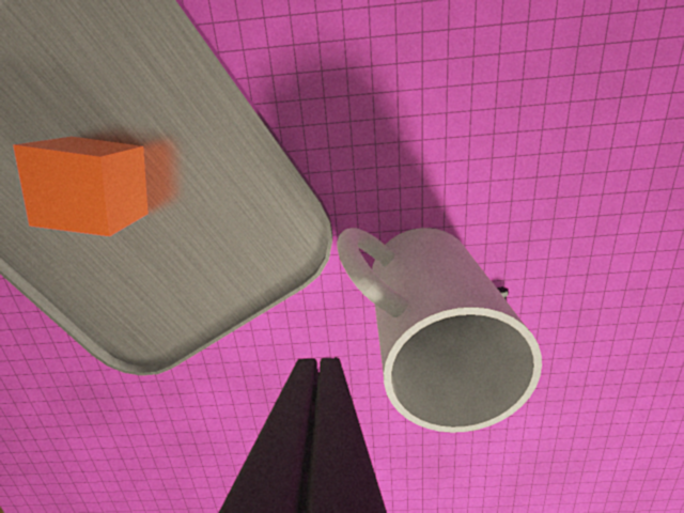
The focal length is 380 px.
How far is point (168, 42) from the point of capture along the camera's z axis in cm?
19.6

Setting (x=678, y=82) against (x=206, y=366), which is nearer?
(x=678, y=82)

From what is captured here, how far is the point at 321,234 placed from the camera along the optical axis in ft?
0.774

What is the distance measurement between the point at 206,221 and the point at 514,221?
0.627 feet

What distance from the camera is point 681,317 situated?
25.8cm

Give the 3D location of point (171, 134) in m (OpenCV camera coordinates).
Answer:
(-0.097, -0.069, 0.214)

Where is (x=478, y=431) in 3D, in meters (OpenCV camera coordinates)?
(0.110, 0.140, 0.303)

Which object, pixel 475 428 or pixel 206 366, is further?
pixel 206 366

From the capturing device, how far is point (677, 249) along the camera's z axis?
239 mm

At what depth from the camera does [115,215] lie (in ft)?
0.651

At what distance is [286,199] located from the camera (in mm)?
227

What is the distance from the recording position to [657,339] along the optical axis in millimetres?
266

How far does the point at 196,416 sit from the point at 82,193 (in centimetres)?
19.7

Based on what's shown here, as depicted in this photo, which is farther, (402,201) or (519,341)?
(402,201)

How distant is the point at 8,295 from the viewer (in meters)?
0.261

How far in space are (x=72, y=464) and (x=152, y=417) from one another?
0.322 feet

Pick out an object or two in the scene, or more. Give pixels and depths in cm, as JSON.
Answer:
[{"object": "mug", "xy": [446, 353], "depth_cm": 21.9}, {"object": "tray", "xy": [200, 183], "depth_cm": 22.4}, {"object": "block", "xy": [82, 184], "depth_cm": 18.4}]

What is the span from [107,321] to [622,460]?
419mm
